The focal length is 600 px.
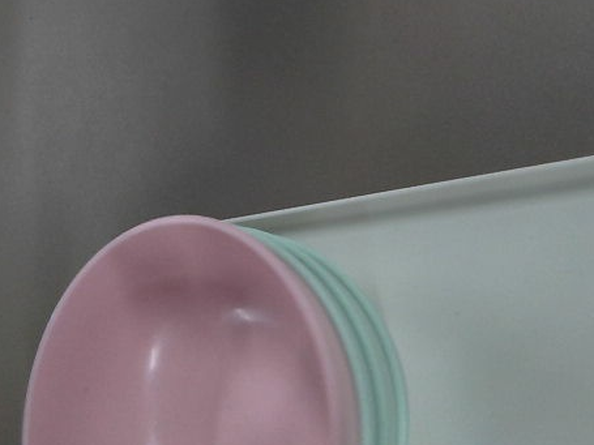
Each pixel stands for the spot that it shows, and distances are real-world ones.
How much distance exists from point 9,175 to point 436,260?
0.297 metres

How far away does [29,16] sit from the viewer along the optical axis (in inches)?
16.62

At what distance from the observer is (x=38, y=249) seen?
1.259 ft

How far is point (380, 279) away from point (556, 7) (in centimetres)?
14.3

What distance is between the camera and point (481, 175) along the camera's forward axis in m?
0.267

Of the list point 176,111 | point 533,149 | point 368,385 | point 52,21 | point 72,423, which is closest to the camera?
point 368,385

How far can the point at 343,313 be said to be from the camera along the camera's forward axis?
8.02 inches

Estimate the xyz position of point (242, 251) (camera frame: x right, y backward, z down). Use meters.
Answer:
(-0.019, -0.212, 0.010)

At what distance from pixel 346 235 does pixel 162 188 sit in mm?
119

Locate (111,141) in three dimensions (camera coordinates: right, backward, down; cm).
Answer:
(-11.6, -36.9, -5.0)

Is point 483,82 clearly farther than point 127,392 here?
Yes

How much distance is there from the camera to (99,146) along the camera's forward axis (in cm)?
37.3

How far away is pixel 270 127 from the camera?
32.1 cm

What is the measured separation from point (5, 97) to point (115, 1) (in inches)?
4.37

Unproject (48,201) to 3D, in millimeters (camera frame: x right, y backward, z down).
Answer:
(-162, -386, -14)

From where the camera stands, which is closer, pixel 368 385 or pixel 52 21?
pixel 368 385

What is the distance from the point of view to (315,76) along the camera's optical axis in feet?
1.027

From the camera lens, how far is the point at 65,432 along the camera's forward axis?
23.6cm

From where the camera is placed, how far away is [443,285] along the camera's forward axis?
270 millimetres

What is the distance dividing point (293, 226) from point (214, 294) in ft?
0.232

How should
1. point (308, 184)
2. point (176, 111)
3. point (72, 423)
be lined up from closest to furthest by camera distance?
point (72, 423) → point (308, 184) → point (176, 111)

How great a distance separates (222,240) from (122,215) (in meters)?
0.165

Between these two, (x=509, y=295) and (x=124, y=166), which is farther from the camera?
(x=124, y=166)
